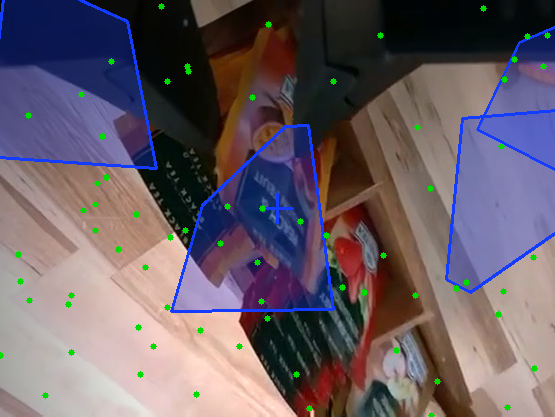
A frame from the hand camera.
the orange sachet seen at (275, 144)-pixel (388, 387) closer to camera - the orange sachet seen at (275, 144)
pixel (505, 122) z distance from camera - 0.21 m
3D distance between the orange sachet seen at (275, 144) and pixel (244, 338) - 0.15 m
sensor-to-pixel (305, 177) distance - 0.13 m
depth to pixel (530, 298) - 0.27 m
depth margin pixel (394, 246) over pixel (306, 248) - 0.04 m
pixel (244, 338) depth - 0.23 m
